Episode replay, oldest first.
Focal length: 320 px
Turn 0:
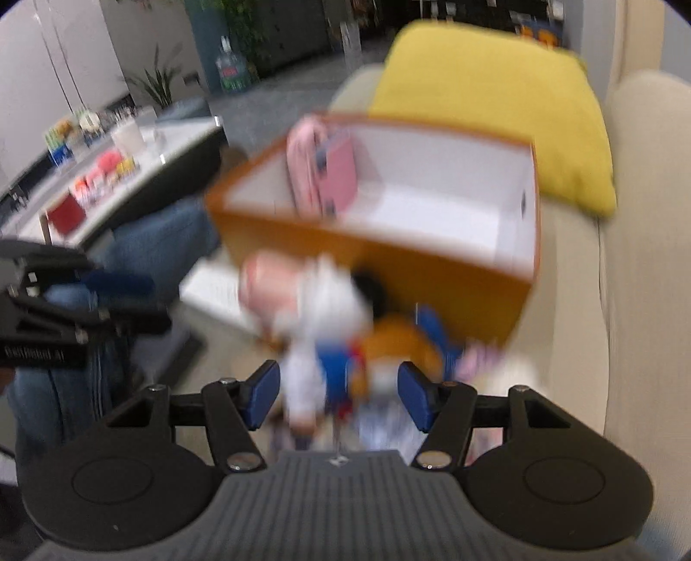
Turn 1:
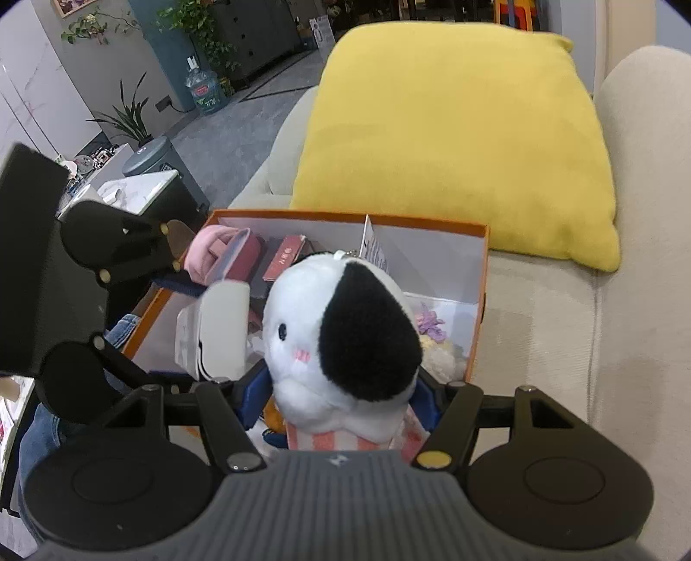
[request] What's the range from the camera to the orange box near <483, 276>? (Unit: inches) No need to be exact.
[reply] 8 inches
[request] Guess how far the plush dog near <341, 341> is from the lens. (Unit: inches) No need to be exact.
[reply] 4 inches
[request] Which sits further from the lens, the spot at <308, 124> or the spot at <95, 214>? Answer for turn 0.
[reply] the spot at <95, 214>
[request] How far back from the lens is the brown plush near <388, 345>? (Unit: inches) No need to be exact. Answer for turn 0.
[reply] 8 inches
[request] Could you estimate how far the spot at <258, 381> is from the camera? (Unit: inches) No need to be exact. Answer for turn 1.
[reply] 4 inches
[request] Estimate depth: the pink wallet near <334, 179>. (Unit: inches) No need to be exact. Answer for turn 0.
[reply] 15 inches
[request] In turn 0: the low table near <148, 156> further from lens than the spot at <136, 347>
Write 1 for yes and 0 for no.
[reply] 1
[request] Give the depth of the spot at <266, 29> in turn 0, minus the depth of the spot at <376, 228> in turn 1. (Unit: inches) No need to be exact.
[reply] 76 inches
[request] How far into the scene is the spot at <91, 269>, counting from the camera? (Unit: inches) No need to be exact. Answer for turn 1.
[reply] 6 inches
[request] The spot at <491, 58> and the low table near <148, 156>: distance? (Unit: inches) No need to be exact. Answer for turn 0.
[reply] 35 inches
